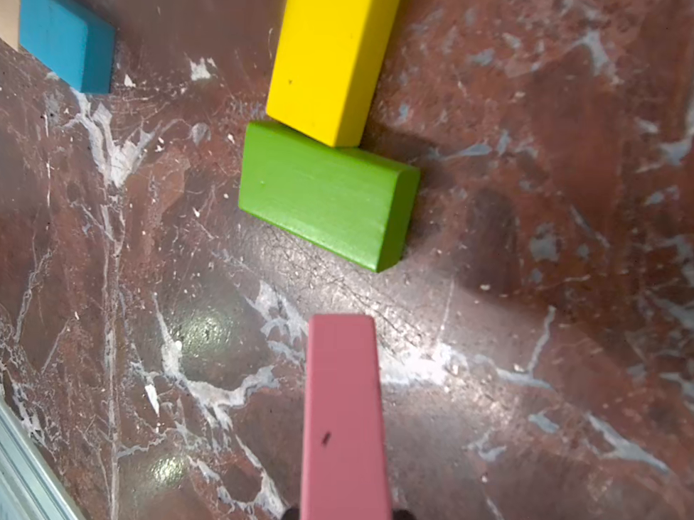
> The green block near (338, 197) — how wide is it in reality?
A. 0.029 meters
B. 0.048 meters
A
